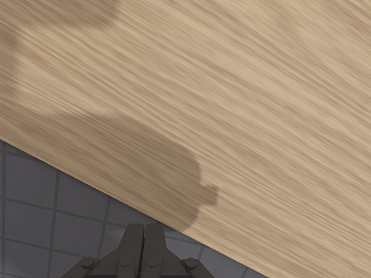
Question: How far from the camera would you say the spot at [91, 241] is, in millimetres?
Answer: roughly 136 millimetres

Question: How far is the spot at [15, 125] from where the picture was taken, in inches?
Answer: roughly 4.3 inches

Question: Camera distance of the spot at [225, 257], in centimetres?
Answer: roughly 14.3 centimetres

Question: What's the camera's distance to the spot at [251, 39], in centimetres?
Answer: roughly 10.2 centimetres

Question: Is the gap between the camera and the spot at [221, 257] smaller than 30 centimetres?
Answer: yep

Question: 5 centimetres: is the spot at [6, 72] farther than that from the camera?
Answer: yep

